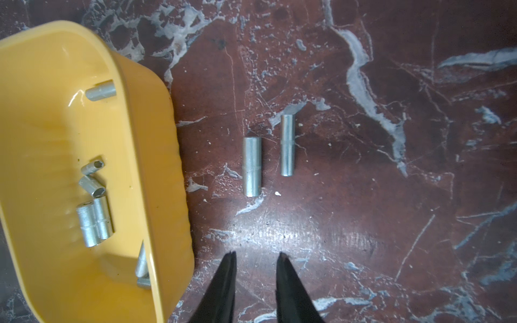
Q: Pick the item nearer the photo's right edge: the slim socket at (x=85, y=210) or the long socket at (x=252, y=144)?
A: The long socket.
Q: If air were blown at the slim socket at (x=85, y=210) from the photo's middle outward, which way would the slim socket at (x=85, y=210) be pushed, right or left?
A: Left.
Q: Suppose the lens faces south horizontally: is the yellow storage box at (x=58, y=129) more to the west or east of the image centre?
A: East.
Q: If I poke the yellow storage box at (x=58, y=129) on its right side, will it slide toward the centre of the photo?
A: No.
